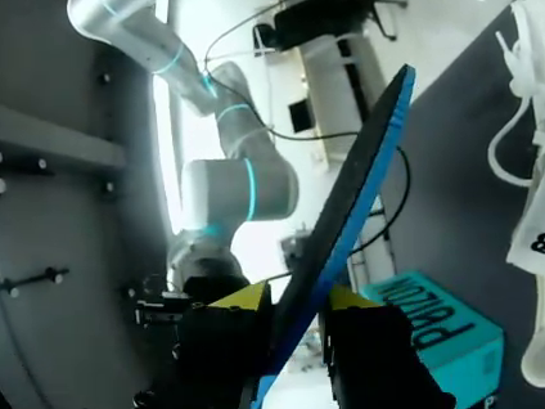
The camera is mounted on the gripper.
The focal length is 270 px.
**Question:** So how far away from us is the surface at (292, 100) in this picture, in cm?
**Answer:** about 307.1 centimetres

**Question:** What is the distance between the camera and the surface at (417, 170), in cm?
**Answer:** about 51.0 centimetres

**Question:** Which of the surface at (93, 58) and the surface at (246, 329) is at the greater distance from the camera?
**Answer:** the surface at (93, 58)

